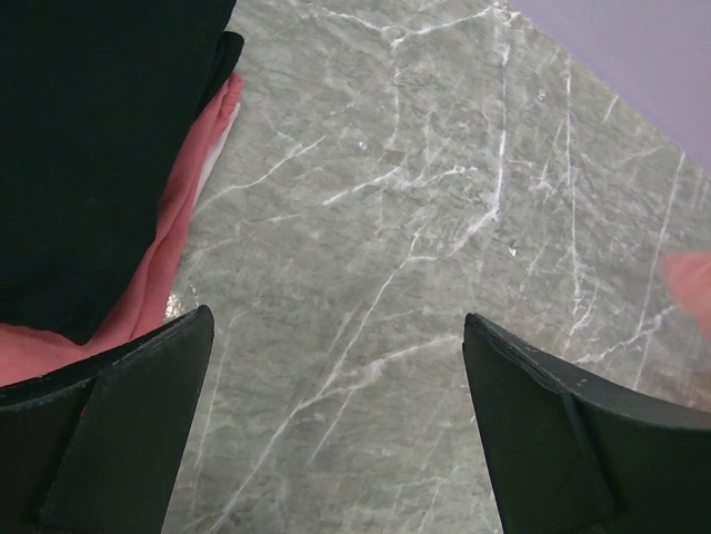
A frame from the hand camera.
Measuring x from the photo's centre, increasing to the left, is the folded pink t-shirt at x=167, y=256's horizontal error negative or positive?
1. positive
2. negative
1
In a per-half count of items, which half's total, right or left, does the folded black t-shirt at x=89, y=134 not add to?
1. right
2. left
1
